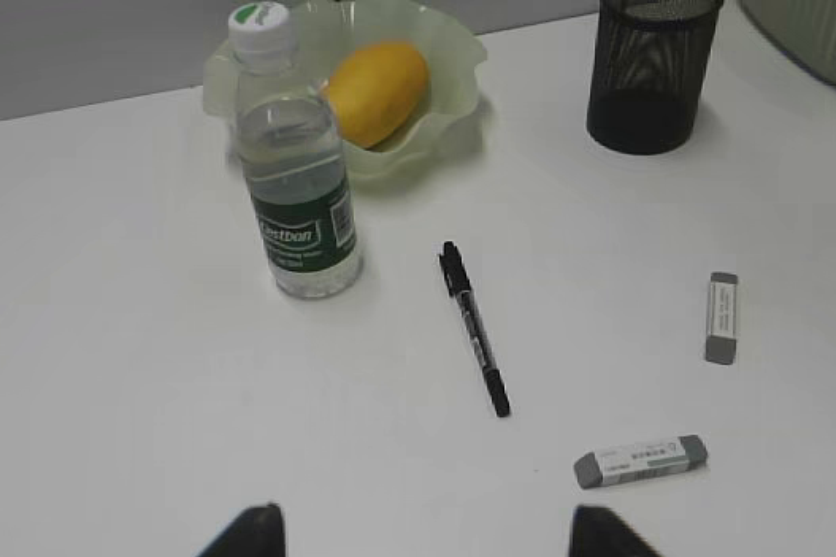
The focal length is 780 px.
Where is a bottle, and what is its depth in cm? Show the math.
Pixel: (287, 143)
Opposite edges: (239, 161), (338, 138)
Size in pixels = sqrt((338 - 239)^2 + (161 - 138)^2) = 102 px
True size: about 5.6 cm
Depth = focal length * true size / size in pixels = 780 * 5.6 / 102 = 42.8 cm
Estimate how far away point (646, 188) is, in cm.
54.7
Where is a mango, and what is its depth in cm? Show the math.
Pixel: (376, 88)
Opposite edges: (349, 57), (404, 121)
Size in pixels = sqrt((404 - 349)^2 + (121 - 57)^2) = 84 px
True size: about 6.2 cm
Depth = focal length * true size / size in pixels = 780 * 6.2 / 84 = 57.6 cm
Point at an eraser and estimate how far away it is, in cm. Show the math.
Pixel: (608, 467)
Opposite edges: (577, 472), (705, 449)
Size in pixels = sqrt((705 - 577)^2 + (472 - 449)^2) = 130 px
True size: about 6.4 cm
Depth = focal length * true size / size in pixels = 780 * 6.4 / 130 = 38.4 cm
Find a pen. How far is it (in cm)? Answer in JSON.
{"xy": [449, 261], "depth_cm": 49.8}
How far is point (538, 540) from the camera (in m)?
0.377
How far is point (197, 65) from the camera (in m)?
0.666
